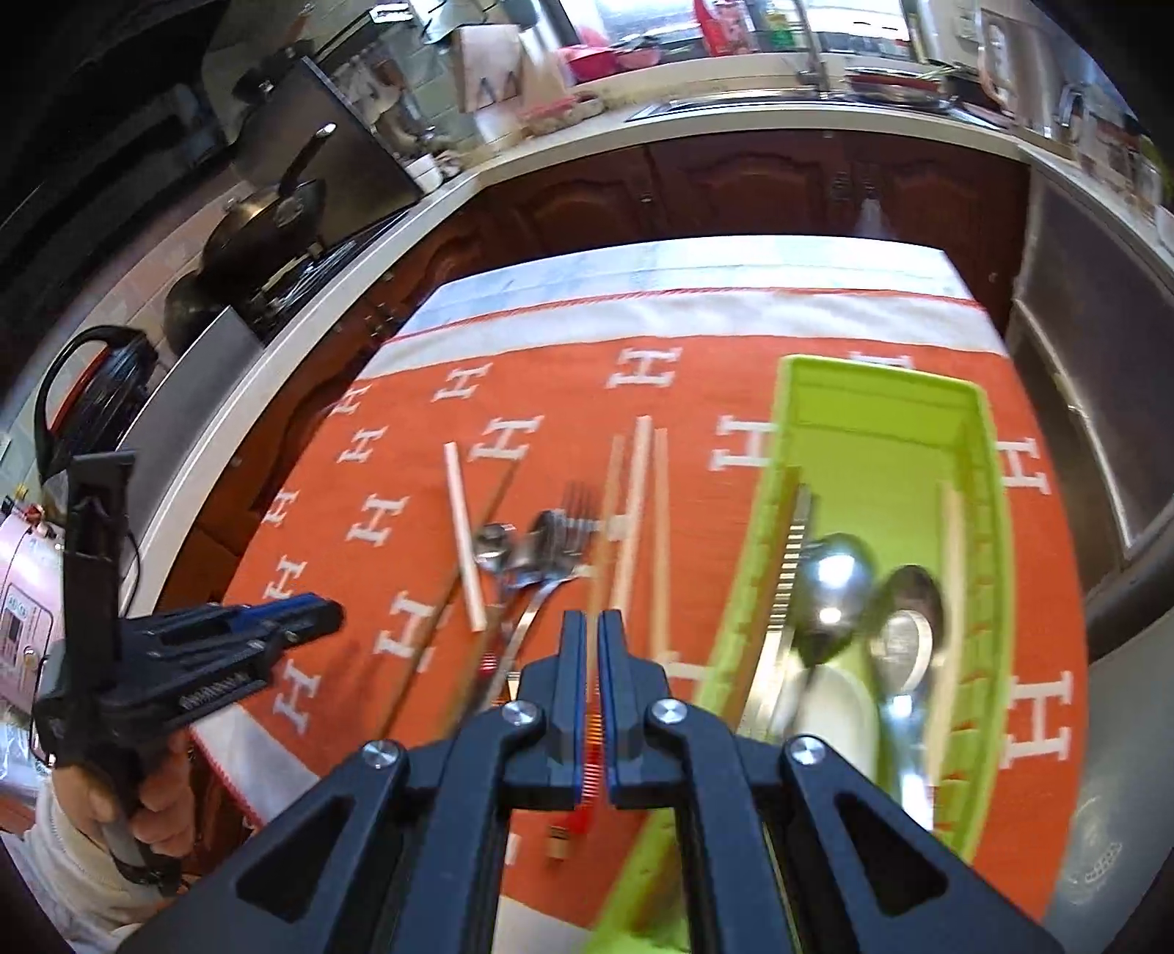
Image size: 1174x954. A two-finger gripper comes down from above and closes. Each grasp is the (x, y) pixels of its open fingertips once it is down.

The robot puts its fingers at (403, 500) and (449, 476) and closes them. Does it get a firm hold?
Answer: No

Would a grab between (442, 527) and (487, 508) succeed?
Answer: Yes

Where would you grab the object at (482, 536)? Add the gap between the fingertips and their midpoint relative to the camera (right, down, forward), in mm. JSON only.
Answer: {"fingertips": [[448, 539], [486, 522]], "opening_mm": 29, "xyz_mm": [-77, 16, 279]}

